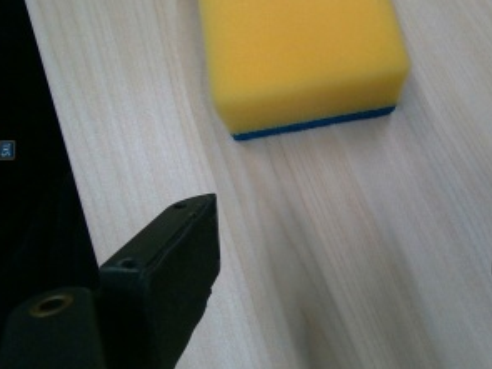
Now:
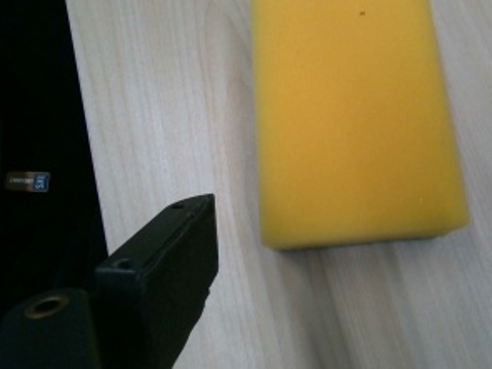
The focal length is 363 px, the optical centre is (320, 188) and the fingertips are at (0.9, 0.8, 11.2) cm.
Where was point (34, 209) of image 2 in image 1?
[4, 175]
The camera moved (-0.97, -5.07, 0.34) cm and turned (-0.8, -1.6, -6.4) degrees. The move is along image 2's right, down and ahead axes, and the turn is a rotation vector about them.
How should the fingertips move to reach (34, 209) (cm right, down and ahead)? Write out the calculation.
Same point in image 1: (4, 175)
Lens distortion: small
With the camera's turn undone = (4, 175) rotated by (0.8, 1.6, 6.4) degrees = (25, 136)
Parallax in y = 136 - 209 = -73 px
Pixels from centre = 136 - 188 = -52 px
Depth = (focal length · move down - pixels from centre · move ahead) / parallax = (363 · (-5.07) - (-52) · 0.34) / (-73) = (-1840.41 - (-17.68)) / (-73) = -1822.73 / (-73) = 25.0 cm
Right of the camera ≈ -20.0 cm
Down from the camera ≈ 1.5 cm
Offset = (right, down, depth) - fingertips = (-20.0, 1.5, 25.0) - (0.9, 0.8, 11.2) = (-20.9, 0.7, 13.8) cm
If I closed now, would that point be between the fingertips? no
